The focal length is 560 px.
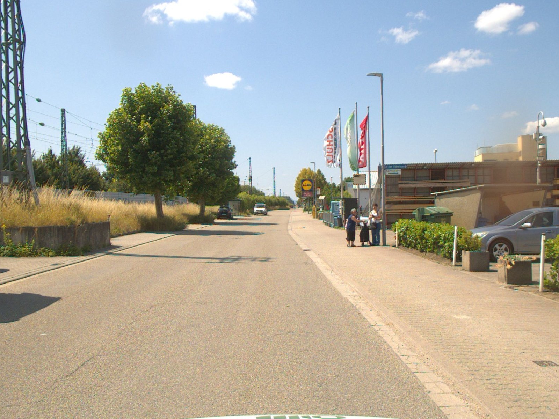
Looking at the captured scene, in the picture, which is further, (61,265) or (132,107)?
(132,107)

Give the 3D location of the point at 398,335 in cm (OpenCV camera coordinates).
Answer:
(144, 145, 688)

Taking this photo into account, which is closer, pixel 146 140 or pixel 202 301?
pixel 202 301

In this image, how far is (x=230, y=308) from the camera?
8.84 m

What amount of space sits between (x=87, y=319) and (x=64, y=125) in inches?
2549

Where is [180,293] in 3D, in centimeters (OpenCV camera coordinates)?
(-181, 146, 1025)

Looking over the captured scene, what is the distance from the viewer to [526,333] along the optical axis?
6880mm

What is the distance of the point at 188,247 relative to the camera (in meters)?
22.6

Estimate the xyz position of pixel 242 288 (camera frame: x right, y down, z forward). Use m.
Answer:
(-0.70, 1.46, 10.87)

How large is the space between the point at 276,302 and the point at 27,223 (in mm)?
11714

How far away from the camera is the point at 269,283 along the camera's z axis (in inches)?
461

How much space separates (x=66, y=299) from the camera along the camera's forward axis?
9630mm

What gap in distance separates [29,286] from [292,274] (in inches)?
224

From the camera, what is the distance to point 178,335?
686 centimetres

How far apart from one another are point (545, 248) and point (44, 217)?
1456cm

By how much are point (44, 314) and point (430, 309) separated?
5.69m

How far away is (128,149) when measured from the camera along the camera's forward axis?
1376 inches

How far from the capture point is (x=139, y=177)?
114 ft

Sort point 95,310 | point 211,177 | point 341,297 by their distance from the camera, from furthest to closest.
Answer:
point 211,177, point 341,297, point 95,310

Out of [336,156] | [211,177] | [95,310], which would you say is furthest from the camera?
[211,177]

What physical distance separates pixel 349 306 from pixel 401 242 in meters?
13.6

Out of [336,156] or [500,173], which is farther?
[500,173]

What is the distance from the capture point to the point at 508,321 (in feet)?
24.9
